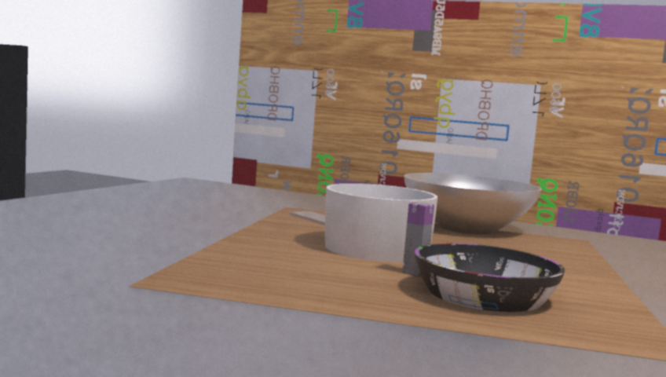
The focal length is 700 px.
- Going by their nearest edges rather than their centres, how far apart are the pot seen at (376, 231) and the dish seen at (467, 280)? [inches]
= 2.1
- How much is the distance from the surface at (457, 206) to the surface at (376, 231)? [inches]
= 7.3
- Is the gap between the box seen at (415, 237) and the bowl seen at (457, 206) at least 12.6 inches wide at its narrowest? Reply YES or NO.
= NO
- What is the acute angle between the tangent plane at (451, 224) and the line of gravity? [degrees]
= 53
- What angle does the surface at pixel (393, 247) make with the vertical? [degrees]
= 4
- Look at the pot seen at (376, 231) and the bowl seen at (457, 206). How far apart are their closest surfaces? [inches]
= 2.6
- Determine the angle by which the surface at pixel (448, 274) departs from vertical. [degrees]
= 14
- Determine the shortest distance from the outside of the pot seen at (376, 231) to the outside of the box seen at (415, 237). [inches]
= 1.1
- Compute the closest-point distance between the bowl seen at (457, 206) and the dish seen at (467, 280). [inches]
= 6.9
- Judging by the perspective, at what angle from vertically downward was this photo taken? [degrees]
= 83
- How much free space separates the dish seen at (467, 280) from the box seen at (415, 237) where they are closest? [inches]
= 0.2
